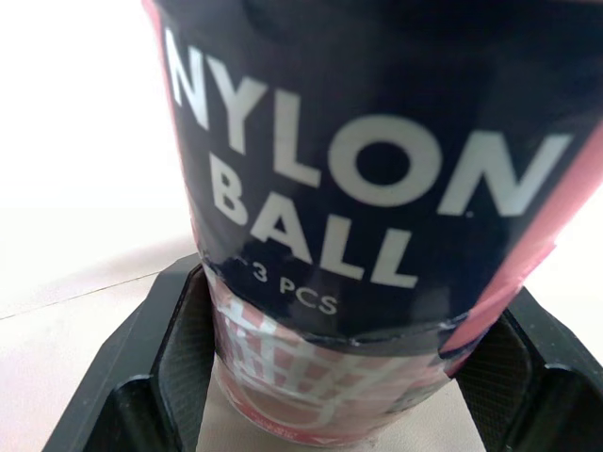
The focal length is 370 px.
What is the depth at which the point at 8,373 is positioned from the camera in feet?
0.297

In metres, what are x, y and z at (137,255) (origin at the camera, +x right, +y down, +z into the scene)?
(-0.054, 0.010, 0.119)

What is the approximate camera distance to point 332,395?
0.064 meters

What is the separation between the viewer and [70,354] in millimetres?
95

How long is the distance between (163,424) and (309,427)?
0.028m

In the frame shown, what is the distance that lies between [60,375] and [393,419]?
3.17 inches

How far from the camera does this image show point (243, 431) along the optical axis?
7.9 centimetres

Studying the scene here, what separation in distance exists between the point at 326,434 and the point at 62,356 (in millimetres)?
70

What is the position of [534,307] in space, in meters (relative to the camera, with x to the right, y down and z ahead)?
(0.042, 0.015, 0.066)

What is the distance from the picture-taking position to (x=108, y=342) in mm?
61

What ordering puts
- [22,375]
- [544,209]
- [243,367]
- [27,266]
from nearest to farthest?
[544,209]
[243,367]
[22,375]
[27,266]

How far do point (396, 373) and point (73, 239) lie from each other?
113 mm

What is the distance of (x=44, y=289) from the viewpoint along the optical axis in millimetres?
108

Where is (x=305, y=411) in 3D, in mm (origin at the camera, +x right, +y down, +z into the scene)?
(0, 35, 69)

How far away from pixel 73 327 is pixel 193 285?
55mm

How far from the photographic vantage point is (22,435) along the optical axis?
0.081 m

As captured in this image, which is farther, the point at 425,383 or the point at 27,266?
the point at 27,266

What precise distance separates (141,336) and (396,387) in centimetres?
4.4

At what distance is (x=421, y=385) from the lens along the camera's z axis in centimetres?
6.6

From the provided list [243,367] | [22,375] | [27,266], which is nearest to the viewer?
[243,367]

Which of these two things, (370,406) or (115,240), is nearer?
(370,406)

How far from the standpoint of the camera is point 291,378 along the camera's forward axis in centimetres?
6.4
